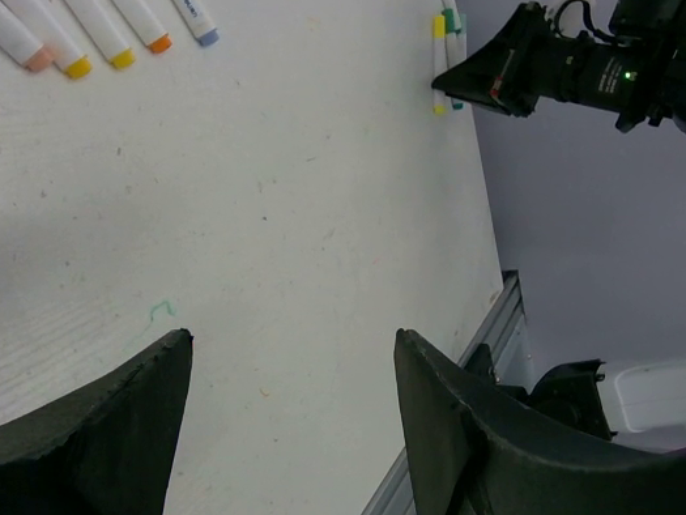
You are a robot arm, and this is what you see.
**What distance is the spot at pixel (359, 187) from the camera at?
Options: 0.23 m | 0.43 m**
0.43 m

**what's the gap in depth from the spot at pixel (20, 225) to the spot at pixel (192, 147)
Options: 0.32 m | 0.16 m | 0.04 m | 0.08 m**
0.08 m

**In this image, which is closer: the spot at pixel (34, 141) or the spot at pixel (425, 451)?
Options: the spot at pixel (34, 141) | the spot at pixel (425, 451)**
the spot at pixel (425, 451)

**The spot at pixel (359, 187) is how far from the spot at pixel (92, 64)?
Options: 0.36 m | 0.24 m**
0.24 m

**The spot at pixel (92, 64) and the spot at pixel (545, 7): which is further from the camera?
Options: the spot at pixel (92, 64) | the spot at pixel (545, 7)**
the spot at pixel (545, 7)

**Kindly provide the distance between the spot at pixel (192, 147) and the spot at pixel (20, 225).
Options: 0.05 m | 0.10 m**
0.10 m

